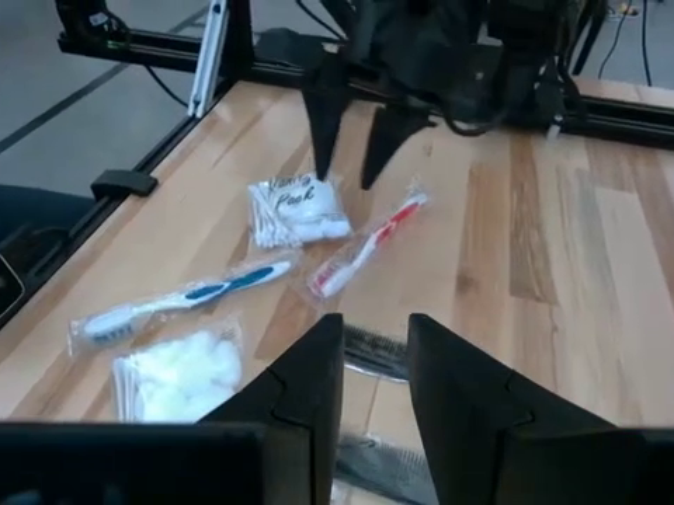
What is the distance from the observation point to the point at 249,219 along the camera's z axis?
0.422 m

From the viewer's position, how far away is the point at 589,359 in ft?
1.088

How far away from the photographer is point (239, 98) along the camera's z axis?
0.582m

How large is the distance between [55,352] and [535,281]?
0.373 meters

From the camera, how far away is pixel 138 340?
12.75 inches

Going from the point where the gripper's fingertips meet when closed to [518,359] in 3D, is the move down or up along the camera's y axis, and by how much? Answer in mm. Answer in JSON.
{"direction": "down", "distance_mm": 59}

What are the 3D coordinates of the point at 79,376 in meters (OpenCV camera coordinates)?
(-0.173, 0.083, 0.302)

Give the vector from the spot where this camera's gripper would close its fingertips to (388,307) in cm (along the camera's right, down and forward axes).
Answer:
(3.0, 2.4, 24.7)

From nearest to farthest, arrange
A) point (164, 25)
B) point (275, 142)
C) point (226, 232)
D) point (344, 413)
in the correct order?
1. point (344, 413)
2. point (226, 232)
3. point (275, 142)
4. point (164, 25)

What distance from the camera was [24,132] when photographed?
1937 mm

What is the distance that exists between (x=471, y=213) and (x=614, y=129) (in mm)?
251

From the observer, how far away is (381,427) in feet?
0.945

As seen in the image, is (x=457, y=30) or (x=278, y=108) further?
(x=278, y=108)

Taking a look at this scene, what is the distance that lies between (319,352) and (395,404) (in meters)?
0.236

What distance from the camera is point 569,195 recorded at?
47.0 cm

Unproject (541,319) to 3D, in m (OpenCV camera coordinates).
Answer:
(0.159, 0.052, 0.356)

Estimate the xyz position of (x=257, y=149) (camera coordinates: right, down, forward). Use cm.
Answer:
(-8.8, -11.4, 50.4)

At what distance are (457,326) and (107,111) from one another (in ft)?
7.275

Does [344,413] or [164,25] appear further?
[164,25]

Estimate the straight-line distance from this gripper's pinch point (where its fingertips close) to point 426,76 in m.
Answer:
0.246

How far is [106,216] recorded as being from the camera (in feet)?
1.367

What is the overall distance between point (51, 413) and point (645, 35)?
3980 mm

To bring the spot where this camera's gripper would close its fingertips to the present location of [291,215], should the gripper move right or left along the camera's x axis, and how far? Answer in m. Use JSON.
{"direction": "left", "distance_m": 0.049}

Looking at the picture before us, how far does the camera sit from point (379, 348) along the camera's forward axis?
330mm

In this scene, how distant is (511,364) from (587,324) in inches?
3.12

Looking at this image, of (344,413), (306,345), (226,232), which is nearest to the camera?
(306,345)

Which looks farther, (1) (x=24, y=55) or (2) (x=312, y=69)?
(1) (x=24, y=55)
